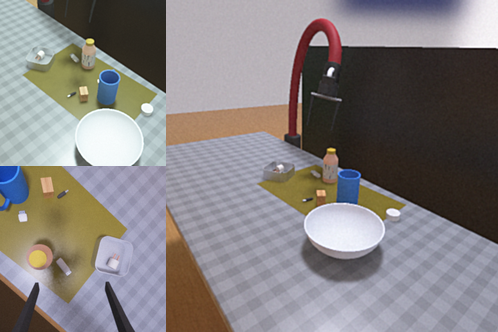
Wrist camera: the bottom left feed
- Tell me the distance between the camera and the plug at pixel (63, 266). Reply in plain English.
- Roughly 326 millimetres from the viewpoint.
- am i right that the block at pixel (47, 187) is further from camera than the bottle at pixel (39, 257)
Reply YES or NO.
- YES
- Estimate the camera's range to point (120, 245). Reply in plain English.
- Maybe 377 millimetres.
